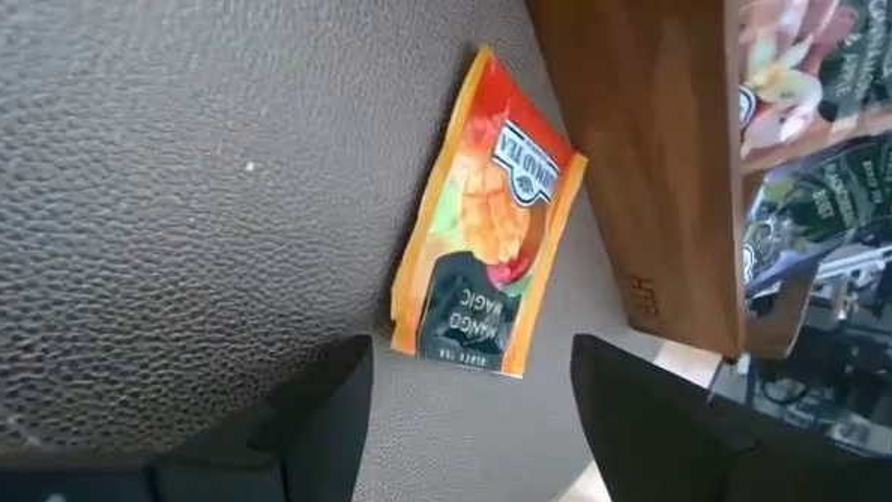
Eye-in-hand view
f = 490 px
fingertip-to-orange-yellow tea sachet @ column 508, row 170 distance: 4.8cm
